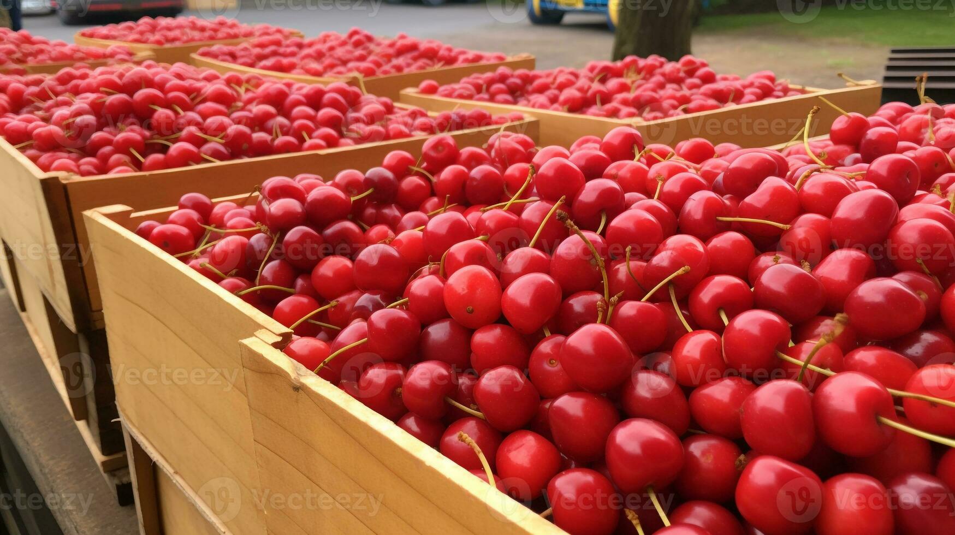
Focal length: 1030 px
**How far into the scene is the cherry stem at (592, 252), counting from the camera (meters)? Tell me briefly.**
The cherry stem at (592, 252) sits about 0.388 meters away.

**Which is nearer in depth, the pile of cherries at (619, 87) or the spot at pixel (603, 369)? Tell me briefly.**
The spot at pixel (603, 369) is closer to the camera.

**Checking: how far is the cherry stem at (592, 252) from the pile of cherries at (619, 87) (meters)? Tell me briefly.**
It comes to 0.471 meters.

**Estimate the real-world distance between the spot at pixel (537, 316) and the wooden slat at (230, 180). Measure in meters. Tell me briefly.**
roughly 0.293 meters

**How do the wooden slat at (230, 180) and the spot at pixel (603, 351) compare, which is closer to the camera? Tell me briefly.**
I'd say the spot at pixel (603, 351).

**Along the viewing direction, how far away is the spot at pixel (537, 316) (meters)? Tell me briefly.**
Around 0.382 meters.

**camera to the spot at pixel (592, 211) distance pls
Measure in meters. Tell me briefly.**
I'd say 0.420 meters.

